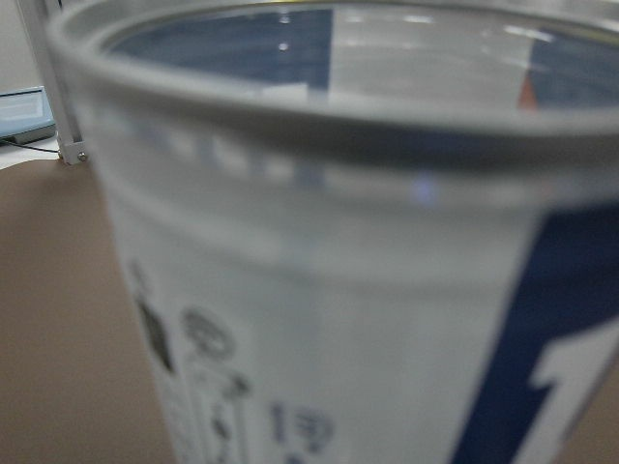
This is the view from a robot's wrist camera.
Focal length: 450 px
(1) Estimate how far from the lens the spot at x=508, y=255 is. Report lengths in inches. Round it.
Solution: 7 inches
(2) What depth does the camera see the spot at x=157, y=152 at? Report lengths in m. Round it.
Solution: 0.16 meters
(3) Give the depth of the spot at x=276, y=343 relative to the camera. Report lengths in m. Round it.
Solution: 0.13 meters
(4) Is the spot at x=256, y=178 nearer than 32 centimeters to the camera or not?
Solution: yes
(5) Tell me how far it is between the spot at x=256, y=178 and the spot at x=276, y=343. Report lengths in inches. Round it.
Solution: 2 inches
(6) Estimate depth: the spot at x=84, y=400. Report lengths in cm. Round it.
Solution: 25 centimeters
